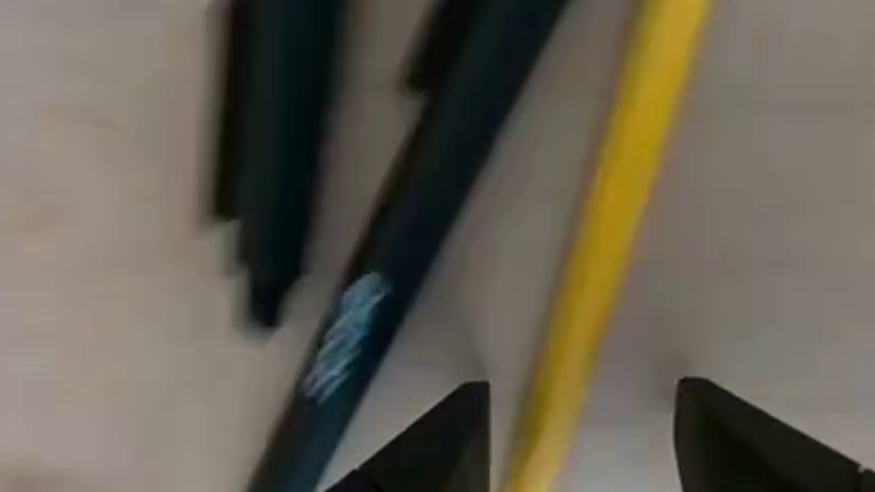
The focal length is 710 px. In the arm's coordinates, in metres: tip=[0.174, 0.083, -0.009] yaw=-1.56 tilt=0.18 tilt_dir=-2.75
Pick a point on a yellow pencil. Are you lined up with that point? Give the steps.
Yellow pencil: at (608, 238)
Spot straight below the gripper: (577, 396)
Gap right in the image ~ 0.003 m
Gap up in the image ~ 0.028 m
Image right, in the arm's axes = (cos(yaw), sin(yaw)) = (cos(-1.56), sin(-1.56)) = (0.011, -1.000)
Image up, in the arm's axes = (-sin(yaw), cos(yaw)) = (1.000, 0.011)
Move = gap right * image right + gap up * image up = 0.003 * (0.011, -1.000) + 0.028 * (1.000, 0.011) = (0.028, -0.003) m
Target = tip + move = (0.174, 0.083) + (0.028, -0.003) = (0.202, 0.080) m
Distance to move = sqrt(0.028**2 + (-0.003)**2) = 0.028 m
Lined up (within 0.02 m)? 0.028 >= 0.02, so no
